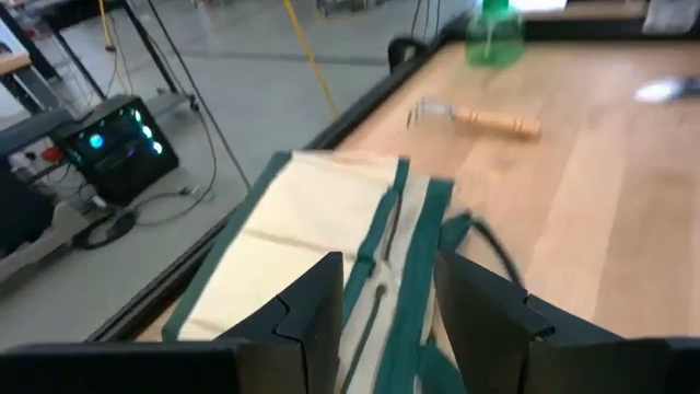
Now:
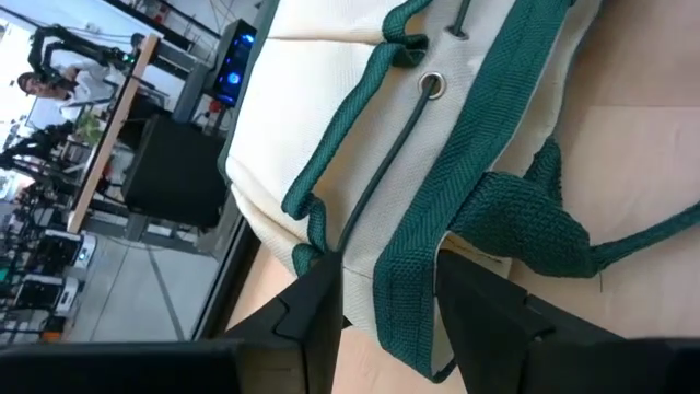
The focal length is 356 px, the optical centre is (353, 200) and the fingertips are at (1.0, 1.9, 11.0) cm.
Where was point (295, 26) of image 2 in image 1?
[275, 229]
